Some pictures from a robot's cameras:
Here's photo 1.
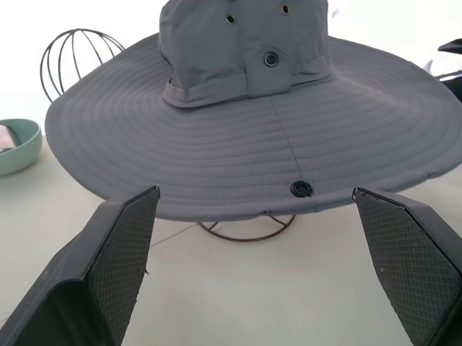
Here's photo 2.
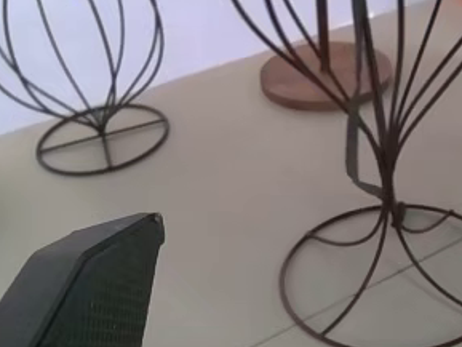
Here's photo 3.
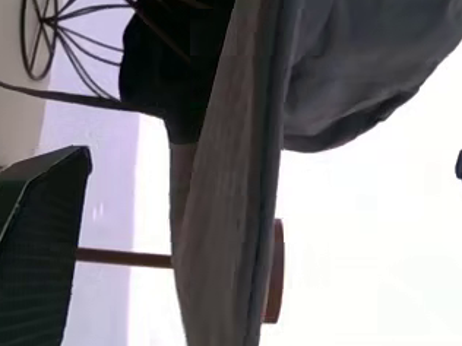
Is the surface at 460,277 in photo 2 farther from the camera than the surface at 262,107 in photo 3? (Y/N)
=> Y.
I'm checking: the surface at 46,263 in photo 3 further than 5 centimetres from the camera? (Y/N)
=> Y.
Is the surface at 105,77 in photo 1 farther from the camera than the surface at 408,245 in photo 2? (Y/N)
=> N.
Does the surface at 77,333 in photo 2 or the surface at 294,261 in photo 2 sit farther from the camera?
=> The surface at 294,261 in photo 2.
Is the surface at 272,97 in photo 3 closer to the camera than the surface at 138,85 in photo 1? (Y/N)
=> Y.
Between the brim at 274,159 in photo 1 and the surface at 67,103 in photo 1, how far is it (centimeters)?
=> About 16.0 centimetres.
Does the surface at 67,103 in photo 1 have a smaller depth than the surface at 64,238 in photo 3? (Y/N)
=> N.
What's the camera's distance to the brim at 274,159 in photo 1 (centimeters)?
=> About 15.8 centimetres.
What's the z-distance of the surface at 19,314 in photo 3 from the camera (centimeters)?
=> About 7.0 centimetres.
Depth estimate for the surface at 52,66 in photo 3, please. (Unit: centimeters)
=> About 65.2 centimetres.
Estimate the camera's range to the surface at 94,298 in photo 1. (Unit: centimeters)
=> About 5.8 centimetres.
